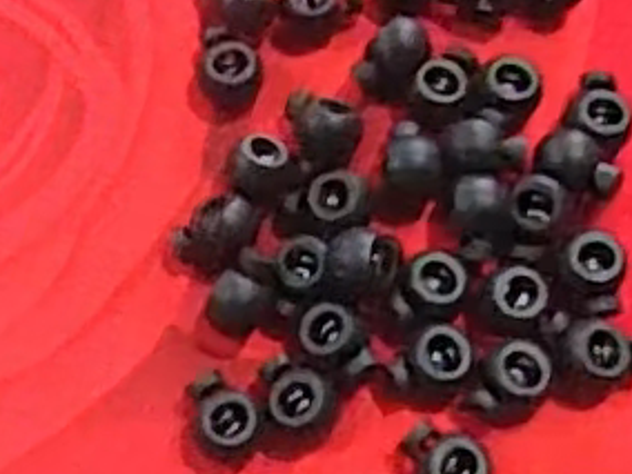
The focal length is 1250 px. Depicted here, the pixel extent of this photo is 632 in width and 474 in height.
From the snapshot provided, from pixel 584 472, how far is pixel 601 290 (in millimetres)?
39

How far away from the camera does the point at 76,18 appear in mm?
302

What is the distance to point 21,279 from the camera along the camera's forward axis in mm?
281

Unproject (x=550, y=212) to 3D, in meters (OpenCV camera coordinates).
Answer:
(0.051, -0.005, 0.280)

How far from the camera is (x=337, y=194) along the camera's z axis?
279 millimetres

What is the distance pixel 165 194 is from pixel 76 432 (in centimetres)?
5.8

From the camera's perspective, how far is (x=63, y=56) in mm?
299

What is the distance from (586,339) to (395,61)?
74 millimetres

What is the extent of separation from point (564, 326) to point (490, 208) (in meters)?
0.029

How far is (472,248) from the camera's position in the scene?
0.279 meters

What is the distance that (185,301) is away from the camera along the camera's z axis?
28.3 cm

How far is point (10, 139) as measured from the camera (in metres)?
0.290

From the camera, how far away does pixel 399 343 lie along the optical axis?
0.272 meters

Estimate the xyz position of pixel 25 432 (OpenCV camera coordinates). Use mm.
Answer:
(-63, 43, 271)

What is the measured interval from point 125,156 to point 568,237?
0.101 m

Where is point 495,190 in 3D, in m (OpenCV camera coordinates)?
(0.039, -0.010, 0.280)

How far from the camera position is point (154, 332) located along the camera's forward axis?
281mm

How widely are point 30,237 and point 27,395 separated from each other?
0.120 ft
